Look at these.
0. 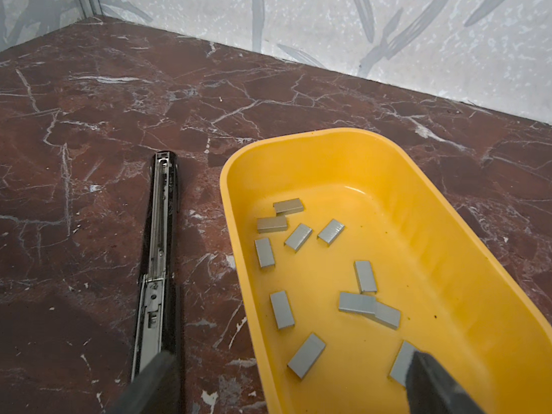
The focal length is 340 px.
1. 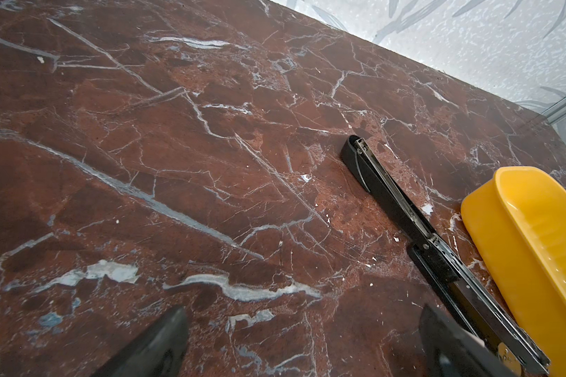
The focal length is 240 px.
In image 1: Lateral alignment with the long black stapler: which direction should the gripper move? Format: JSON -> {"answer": "right"}
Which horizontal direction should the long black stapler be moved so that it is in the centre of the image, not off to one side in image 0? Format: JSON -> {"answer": "right"}
